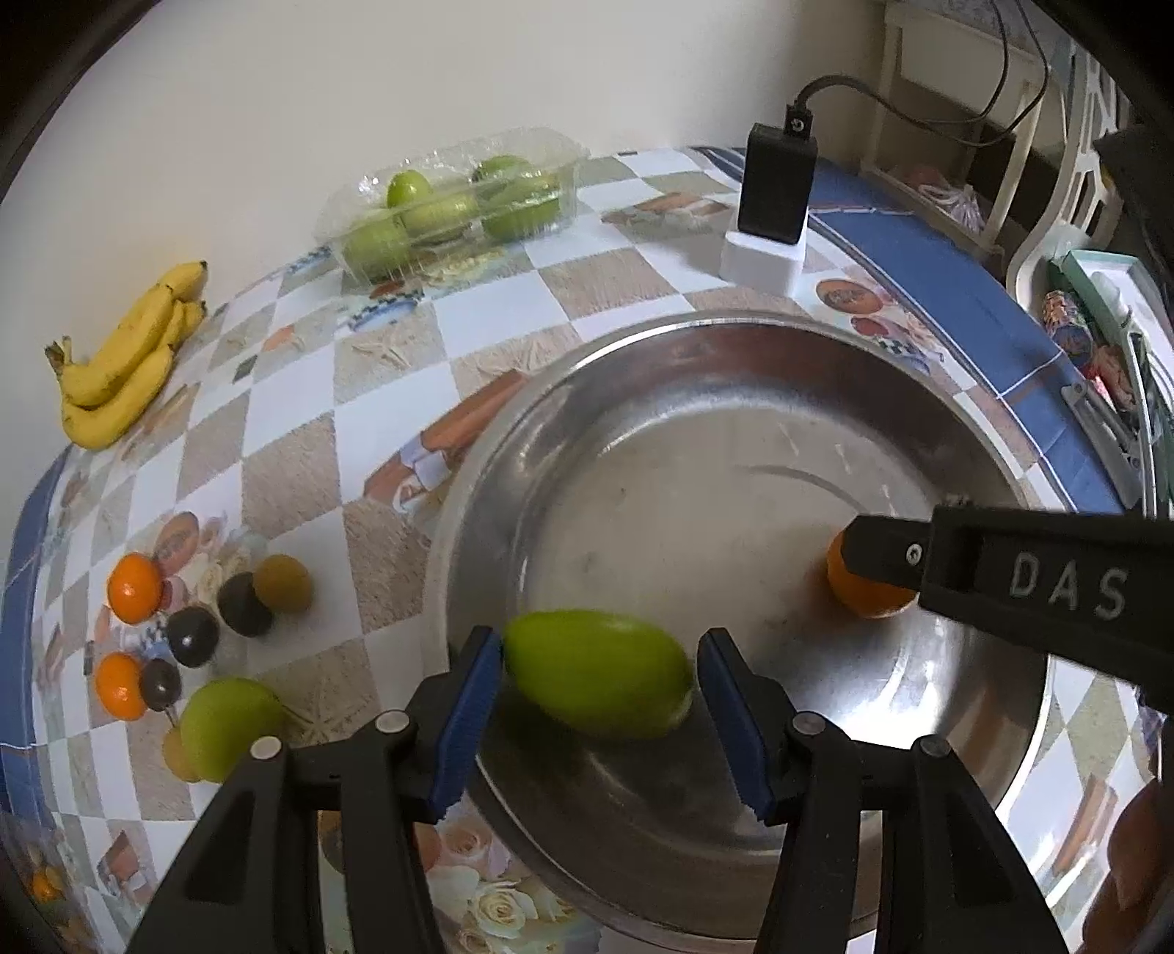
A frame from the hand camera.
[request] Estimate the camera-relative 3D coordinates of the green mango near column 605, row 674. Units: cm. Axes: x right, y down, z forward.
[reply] [0.2, 3.7, 10.0]
